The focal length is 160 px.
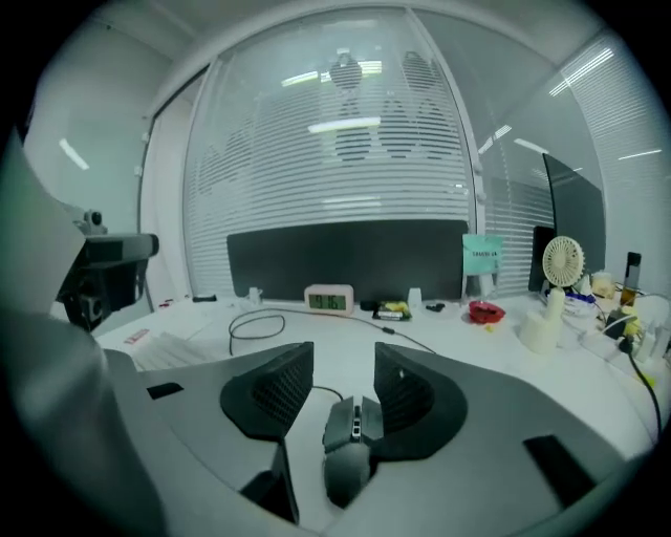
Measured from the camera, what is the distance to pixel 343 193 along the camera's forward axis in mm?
491

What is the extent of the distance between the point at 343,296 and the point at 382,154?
18.39 inches

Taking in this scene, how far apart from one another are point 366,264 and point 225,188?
66.1 centimetres

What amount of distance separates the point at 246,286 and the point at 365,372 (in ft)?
1.64

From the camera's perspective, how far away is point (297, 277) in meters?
0.49

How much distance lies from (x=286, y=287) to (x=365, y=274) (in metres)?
0.26

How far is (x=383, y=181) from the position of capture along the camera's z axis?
463mm

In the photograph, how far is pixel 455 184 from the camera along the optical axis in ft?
1.36

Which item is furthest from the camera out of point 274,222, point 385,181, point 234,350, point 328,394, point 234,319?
point 274,222

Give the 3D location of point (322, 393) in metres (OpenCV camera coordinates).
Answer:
(-0.024, 0.183, 0.192)

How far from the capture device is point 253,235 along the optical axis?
49.0 centimetres

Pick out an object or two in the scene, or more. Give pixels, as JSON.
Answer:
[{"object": "dark wired mouse", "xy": [352, 446]}]

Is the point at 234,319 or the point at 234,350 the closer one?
the point at 234,350

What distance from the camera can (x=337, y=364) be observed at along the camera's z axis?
25.0cm

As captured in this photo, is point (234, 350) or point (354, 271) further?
point (354, 271)

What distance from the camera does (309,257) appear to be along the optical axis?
46.9 cm

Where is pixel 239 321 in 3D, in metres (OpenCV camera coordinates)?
(-0.284, 0.156, 0.397)

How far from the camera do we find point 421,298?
43.3 cm
